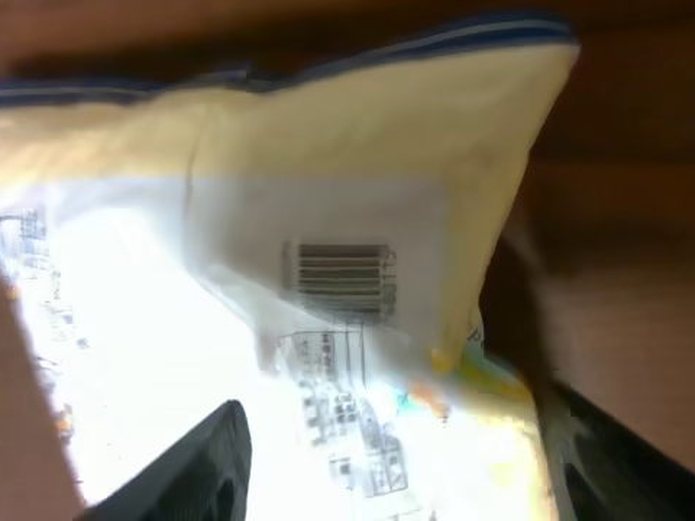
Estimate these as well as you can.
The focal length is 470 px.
the point at 22,329 depth estimate	155 mm
the point at 610,288 or the point at 429,261 nearer camera	The point at 429,261
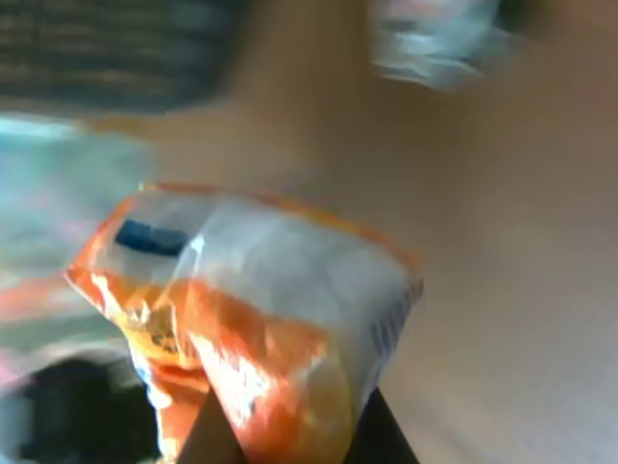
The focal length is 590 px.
the point at 555,35 depth estimate	246 mm
the packet located at 243,316 or the point at 441,370 nearer camera	The packet located at 243,316
